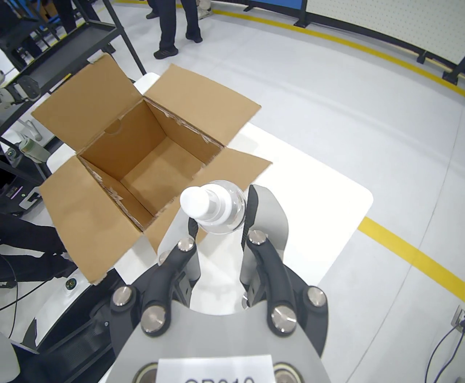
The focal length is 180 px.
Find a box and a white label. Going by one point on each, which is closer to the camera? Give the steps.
Box: at (91, 217), depth ≈ 33.6 cm
White label: at (215, 370), depth ≈ 4.8 cm
Depths: 4.8 < 33.6
Closer: white label
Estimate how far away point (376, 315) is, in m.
0.787
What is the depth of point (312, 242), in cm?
41.9
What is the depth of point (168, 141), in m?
0.588
